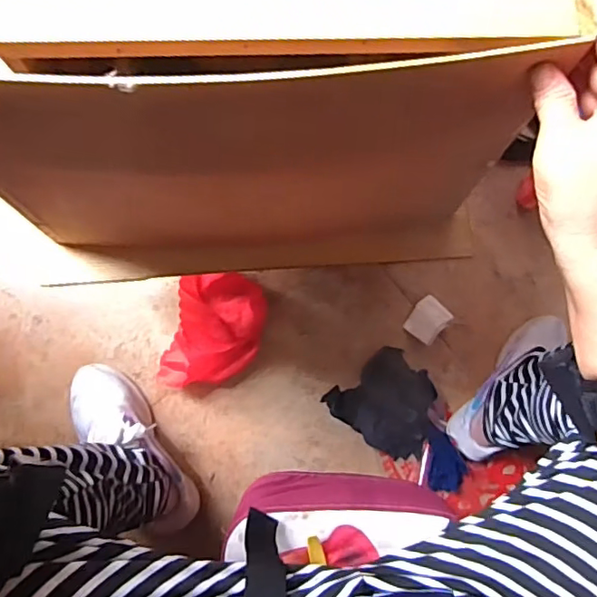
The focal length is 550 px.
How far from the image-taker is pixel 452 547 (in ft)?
1.38

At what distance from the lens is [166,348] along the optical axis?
817 mm

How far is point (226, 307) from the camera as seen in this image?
2.688ft

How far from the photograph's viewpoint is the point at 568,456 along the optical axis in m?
0.41

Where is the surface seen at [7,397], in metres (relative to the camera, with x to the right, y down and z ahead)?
(-0.400, 0.141, 0.797)

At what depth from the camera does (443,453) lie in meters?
0.79

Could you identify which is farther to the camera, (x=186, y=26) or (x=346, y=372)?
(x=346, y=372)

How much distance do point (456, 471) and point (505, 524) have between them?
39.6cm

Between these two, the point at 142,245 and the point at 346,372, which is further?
the point at 346,372

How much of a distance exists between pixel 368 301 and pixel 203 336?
25.0 centimetres

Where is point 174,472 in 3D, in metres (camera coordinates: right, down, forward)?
(-0.162, 0.231, 0.726)

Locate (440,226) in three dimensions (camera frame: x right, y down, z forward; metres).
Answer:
(0.144, -0.072, 0.556)

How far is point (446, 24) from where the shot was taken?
32.9 cm

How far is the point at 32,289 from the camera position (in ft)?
2.68

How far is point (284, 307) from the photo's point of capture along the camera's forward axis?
83.6cm

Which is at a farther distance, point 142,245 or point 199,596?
point 142,245

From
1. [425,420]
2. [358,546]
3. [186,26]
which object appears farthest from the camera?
[425,420]

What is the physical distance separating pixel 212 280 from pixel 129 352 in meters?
0.16

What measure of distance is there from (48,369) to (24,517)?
49.2 centimetres

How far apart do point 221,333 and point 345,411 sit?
211mm

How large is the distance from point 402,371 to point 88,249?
1.446ft

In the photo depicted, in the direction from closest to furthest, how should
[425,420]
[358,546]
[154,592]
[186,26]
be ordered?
[186,26] < [154,592] < [358,546] < [425,420]

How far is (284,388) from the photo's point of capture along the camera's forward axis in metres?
0.82
